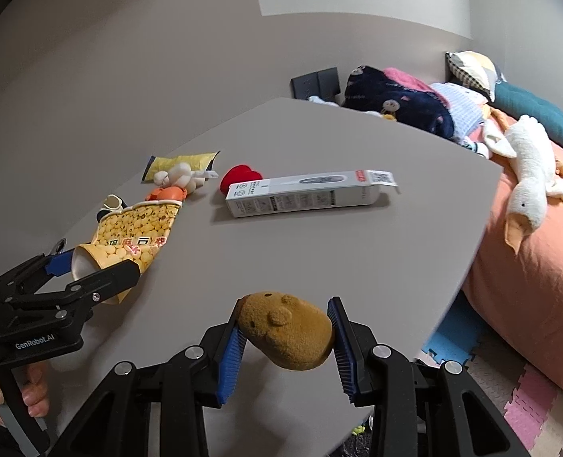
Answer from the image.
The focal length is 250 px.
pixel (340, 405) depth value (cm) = 12
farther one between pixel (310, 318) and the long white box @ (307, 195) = long white box @ (307, 195)
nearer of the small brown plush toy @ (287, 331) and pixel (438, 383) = pixel (438, 383)
